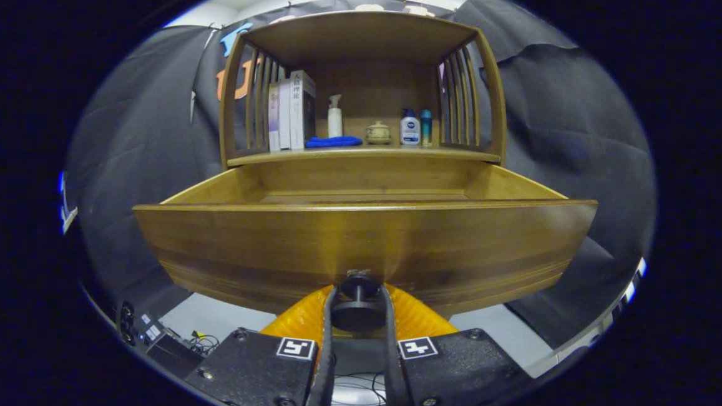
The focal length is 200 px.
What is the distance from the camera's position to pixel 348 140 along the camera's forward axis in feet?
1.680

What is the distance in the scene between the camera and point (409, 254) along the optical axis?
0.467ft

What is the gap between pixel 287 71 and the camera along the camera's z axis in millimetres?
531

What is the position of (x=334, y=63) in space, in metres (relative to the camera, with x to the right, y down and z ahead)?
(-0.095, -0.568, 0.533)

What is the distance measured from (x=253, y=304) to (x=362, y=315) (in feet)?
0.410

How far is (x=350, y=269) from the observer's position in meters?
0.144

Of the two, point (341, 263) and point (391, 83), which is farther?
point (391, 83)

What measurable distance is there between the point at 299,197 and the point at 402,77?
0.570 metres

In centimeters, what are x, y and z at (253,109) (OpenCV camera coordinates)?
(-27.1, -27.3, 39.9)

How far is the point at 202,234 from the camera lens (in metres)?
0.138

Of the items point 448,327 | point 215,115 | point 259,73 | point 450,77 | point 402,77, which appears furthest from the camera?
point 215,115

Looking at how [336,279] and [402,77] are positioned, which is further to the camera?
[402,77]

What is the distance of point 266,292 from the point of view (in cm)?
15.1

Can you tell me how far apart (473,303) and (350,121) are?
645 mm

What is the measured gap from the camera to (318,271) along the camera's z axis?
5.71 inches

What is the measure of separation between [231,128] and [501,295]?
21.29 inches

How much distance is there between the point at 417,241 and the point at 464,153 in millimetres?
273

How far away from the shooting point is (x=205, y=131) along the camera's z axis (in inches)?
32.05

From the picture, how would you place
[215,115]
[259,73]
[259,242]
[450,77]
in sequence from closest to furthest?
1. [259,242]
2. [259,73]
3. [450,77]
4. [215,115]

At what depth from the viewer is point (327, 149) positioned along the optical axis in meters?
0.369

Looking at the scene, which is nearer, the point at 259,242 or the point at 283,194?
the point at 259,242

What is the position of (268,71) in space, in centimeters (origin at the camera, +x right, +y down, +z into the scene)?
(-27.3, -44.7, 41.2)
